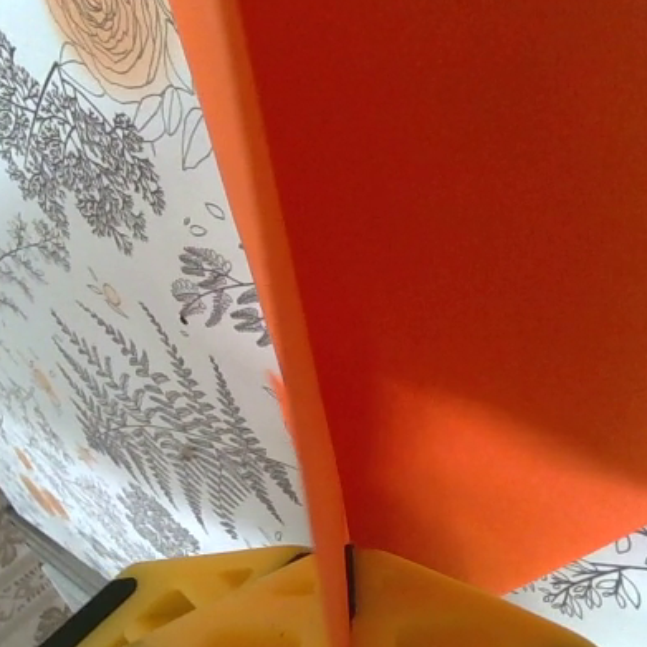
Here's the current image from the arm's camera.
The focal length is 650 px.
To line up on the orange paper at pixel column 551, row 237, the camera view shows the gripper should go up.
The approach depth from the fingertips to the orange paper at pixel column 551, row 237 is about 12 mm.
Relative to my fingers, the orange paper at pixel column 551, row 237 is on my right.
